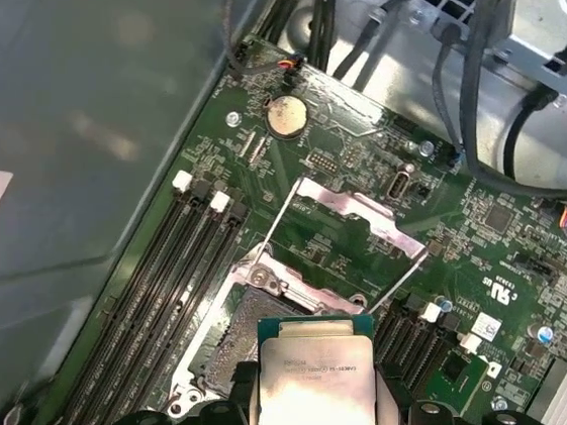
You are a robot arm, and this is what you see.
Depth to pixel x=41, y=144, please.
Approximately 0.111 metres.
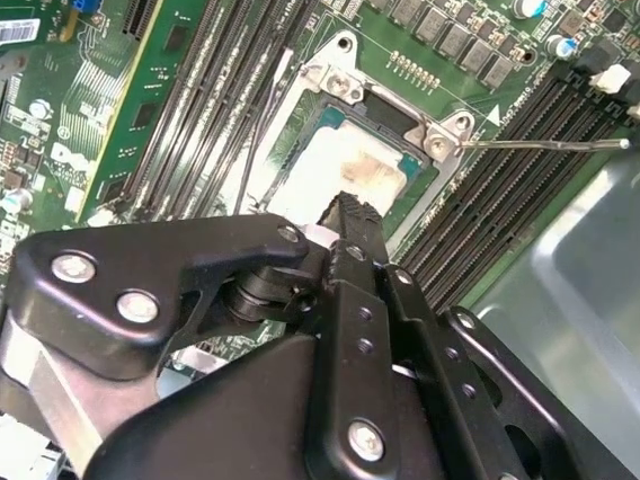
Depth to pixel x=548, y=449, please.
Approximately 0.093 metres.
